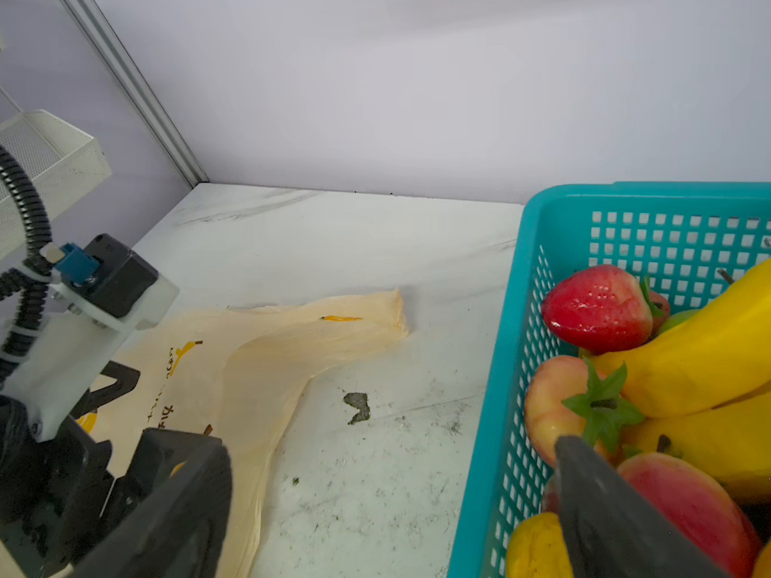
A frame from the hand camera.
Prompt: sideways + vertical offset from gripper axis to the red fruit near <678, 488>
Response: Right 124 mm, then down 76 mm.

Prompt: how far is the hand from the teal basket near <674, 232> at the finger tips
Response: 298 mm.

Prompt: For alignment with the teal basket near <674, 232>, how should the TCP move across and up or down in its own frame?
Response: Right 219 mm, then down 43 mm.

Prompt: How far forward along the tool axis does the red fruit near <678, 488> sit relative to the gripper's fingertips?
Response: 39 mm.

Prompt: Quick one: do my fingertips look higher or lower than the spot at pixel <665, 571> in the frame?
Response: Higher.

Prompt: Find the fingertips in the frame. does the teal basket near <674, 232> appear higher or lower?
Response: Higher.

